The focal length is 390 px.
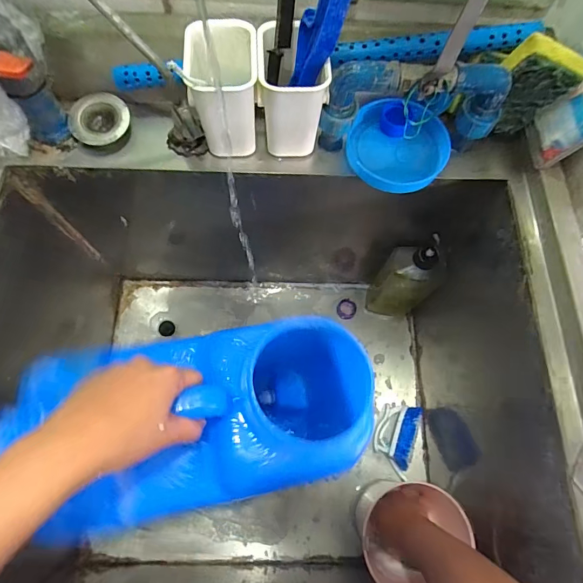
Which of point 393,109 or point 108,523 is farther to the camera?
point 393,109

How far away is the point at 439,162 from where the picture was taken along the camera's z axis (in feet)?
1.559

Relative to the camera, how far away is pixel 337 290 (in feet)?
2.791

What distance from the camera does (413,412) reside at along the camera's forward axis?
73.1 centimetres

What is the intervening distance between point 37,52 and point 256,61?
262mm

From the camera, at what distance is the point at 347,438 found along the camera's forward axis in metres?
0.364

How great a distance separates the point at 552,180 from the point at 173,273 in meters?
0.702

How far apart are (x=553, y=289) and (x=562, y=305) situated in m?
0.020

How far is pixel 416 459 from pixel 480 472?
111 millimetres

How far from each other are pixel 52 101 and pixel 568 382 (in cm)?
63.4

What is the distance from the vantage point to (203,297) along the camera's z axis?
0.843 meters

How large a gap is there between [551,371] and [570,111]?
285 mm

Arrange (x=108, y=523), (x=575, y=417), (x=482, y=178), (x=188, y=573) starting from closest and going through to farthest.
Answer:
(x=108, y=523)
(x=575, y=417)
(x=482, y=178)
(x=188, y=573)

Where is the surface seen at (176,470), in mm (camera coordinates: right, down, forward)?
(-104, 162, 356)

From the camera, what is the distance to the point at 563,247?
1.409 feet

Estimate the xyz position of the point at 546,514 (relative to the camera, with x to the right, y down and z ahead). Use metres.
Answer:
(0.268, 0.235, 0.413)

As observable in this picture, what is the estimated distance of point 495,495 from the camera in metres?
0.686

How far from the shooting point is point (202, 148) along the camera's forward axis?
478 mm

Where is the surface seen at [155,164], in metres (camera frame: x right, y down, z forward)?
(-0.166, -0.156, 0.481)

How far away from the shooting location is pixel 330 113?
431mm

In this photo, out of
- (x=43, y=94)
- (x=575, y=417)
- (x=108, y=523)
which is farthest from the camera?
(x=43, y=94)

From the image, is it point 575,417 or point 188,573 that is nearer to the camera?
point 575,417

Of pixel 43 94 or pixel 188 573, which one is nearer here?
pixel 43 94
